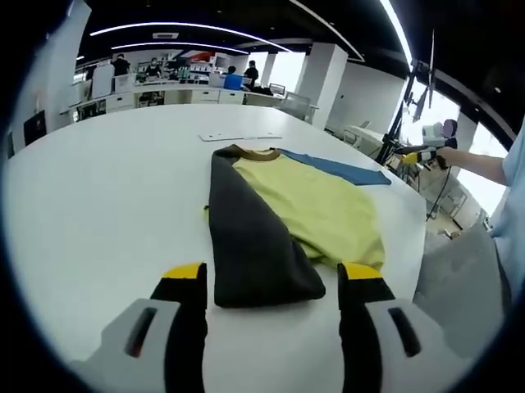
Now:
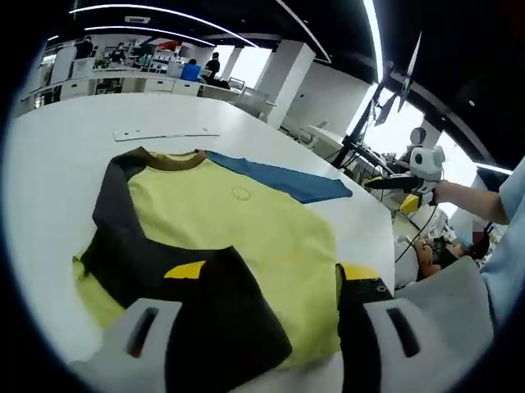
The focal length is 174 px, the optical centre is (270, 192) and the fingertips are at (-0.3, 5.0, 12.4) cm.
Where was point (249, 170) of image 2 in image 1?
[312, 162]
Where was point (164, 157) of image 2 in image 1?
[252, 152]
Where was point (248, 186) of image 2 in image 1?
[313, 172]
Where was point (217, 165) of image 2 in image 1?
[289, 158]
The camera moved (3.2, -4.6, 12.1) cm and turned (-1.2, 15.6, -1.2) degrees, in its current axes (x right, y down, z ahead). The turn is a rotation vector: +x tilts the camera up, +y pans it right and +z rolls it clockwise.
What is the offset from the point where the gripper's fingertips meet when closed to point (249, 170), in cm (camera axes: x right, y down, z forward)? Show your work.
Match in image 1: (312, 162)
Lens distortion: too large to triangulate
Depth by eye ≈ 35.1 cm
Right of the camera = (x - centre x) * depth / focal length = (249 - 270) * 35.1 / 174 = -4.2 cm
Down from the camera = (y - centre y) * depth / focal length = (170 - 192) * 35.1 / 174 = -4.4 cm
Offset = (right, down, depth) - fingertips = (-4.2, -4.4, 35.1) - (-0.3, 5.0, 12.4) = (-3.9, -9.4, 22.7) cm
If I closed now, would that point be between the fingertips? no
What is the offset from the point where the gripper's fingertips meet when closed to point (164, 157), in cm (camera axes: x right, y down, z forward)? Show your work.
Match in image 1: (252, 152)
Lens distortion: too large to triangulate
Depth by eye ≈ 24.7 cm
Right of the camera ≈ -17.7 cm
Down from the camera ≈ -5.9 cm
Offset = (right, down, depth) - fingertips = (-17.7, -5.9, 24.7) - (-0.3, 5.0, 12.4) = (-17.4, -10.9, 12.3) cm
If I closed now, would that point be between the fingertips? no
